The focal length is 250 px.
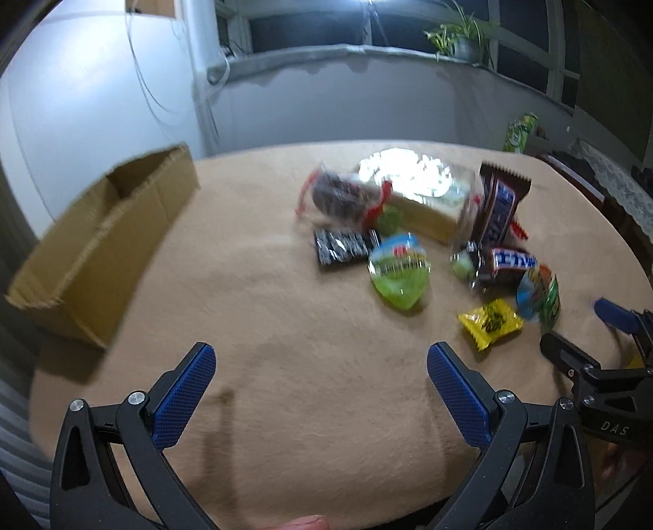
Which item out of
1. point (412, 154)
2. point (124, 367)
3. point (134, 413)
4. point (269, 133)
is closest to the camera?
point (134, 413)

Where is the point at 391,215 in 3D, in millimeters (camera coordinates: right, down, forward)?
(55, -45, 193)

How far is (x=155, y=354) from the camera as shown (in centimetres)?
13.6

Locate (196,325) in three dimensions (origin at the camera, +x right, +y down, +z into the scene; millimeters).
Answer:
(-85, 37, 151)

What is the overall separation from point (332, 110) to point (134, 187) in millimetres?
617

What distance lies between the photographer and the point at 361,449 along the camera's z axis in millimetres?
98

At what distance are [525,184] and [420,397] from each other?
16.2 cm

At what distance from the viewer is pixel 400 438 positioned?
0.325 ft

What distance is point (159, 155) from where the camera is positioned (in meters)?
0.268

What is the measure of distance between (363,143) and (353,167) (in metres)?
0.100

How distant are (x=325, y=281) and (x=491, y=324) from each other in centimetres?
11.4

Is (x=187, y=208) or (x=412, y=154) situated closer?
(x=412, y=154)

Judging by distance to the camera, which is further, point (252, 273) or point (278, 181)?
point (278, 181)

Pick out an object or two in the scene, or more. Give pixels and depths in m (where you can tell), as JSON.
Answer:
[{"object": "tan-covered counter", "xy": [286, 408], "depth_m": 0.114}, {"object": "open cardboard box", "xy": [102, 245]}]

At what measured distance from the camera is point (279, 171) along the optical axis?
0.302m

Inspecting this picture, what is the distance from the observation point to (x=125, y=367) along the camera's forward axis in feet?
0.416

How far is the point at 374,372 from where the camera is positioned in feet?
0.411

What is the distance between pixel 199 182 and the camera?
1.020 feet
